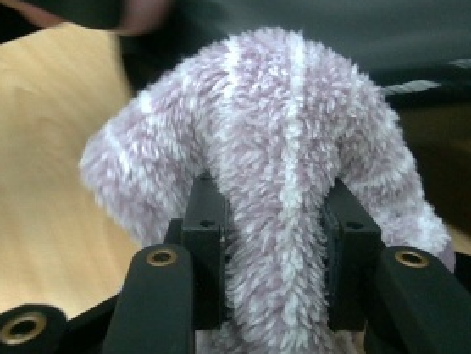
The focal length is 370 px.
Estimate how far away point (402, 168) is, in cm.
9.9
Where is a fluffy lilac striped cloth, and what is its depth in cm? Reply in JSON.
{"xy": [277, 151], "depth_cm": 8.9}
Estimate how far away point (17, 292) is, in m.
0.190
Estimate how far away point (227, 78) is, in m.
0.094
